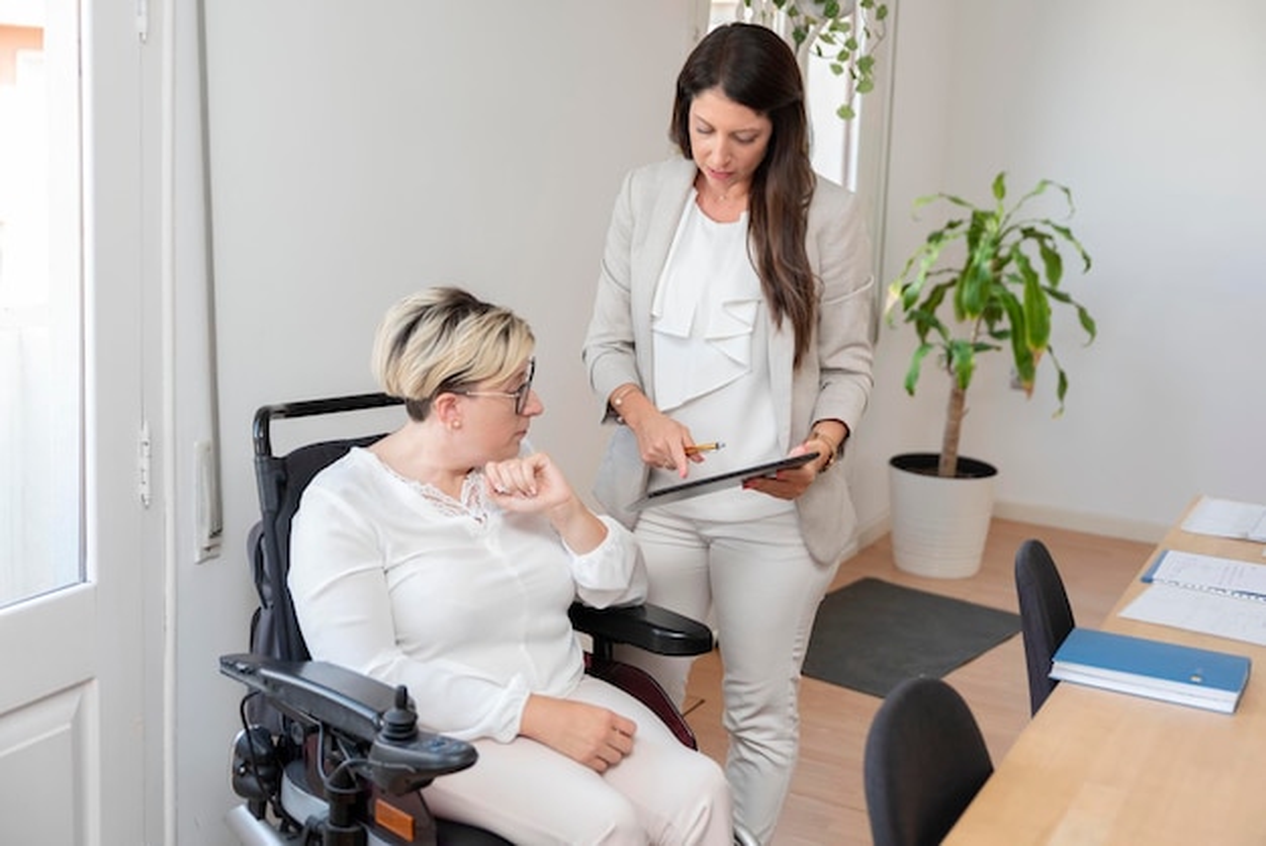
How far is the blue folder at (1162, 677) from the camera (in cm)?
181.2
